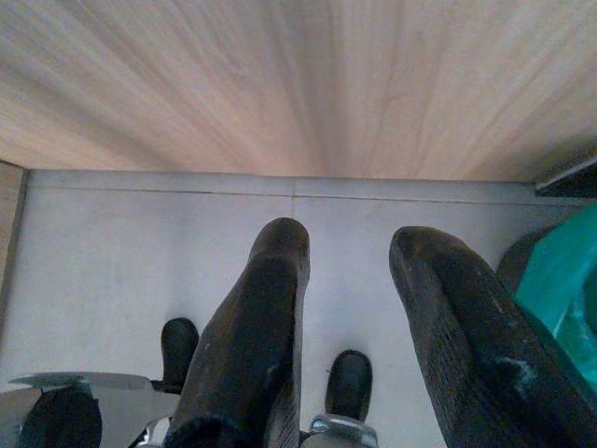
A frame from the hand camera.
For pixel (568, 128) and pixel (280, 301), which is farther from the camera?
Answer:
Pixel (568, 128).
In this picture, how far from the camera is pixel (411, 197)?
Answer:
Roughly 25.1 in.
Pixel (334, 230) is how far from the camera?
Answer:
Roughly 25.6 in.
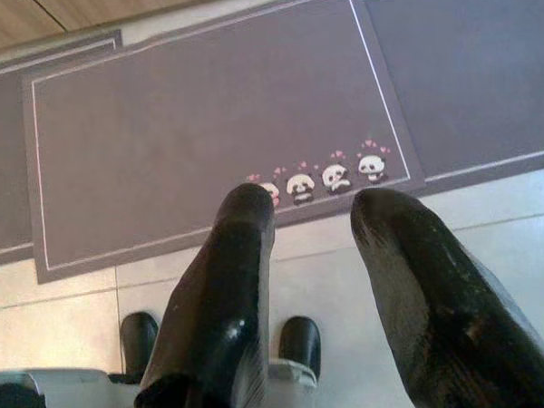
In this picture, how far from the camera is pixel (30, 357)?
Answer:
Roughly 26.7 in.
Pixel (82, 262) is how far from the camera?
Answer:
Roughly 27.2 in.
